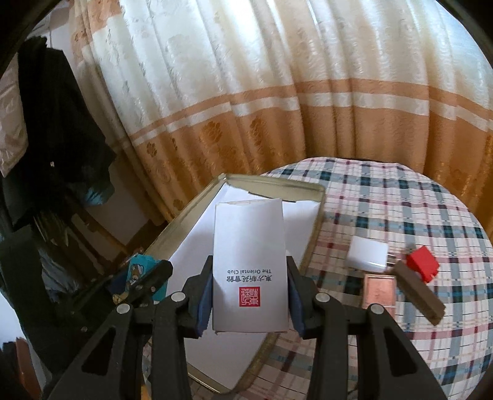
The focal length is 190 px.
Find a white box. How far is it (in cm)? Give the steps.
Position in the image: (249, 263)
Endpoints: (213, 265), (286, 265)
Size in the image = 286 - 213 = 73 px
Physical size ~ 4.0 cm
Depth = focal length * physical size / size in the image = 190 * 4.0 / 73 = 10.4 cm
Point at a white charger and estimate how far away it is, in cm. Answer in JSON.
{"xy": [367, 254], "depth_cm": 19.0}
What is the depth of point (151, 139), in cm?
75.6
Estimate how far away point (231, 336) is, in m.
0.174
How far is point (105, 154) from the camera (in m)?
0.592
